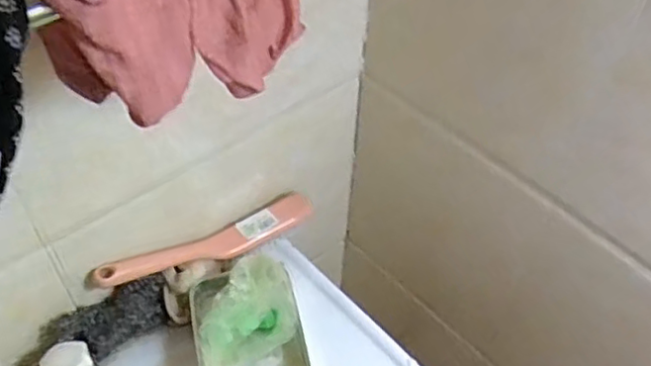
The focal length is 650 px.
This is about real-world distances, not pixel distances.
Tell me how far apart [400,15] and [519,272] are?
290 mm

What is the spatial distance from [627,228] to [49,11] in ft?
1.48

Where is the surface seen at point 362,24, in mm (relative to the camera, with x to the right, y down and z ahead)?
(36, -155, 634)

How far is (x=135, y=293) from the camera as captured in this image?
24.35 inches

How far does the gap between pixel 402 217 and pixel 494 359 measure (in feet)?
0.68

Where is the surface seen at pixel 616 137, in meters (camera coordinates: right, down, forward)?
(0.217, -0.034, 0.486)

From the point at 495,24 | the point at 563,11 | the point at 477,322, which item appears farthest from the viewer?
the point at 477,322

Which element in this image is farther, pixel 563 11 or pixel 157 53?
pixel 563 11

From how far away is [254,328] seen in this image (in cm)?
62.7

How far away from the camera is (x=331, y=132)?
2.387ft

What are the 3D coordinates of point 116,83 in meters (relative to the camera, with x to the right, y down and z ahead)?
(-0.109, -0.052, 0.339)

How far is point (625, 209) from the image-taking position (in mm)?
518

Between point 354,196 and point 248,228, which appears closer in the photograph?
point 248,228

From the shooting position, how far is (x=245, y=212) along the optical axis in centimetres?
69.4

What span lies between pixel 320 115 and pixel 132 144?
22.5 centimetres

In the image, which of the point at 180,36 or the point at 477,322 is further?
the point at 477,322

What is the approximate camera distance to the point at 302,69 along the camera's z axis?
0.64 meters

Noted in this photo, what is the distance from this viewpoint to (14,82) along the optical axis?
29.2 cm

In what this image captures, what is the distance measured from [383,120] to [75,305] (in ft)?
1.18

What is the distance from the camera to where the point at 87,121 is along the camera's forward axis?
0.51 metres

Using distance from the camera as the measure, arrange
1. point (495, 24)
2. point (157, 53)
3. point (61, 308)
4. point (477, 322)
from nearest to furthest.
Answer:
point (157, 53)
point (495, 24)
point (61, 308)
point (477, 322)

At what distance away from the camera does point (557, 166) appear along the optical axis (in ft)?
1.81

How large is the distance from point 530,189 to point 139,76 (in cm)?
38.6
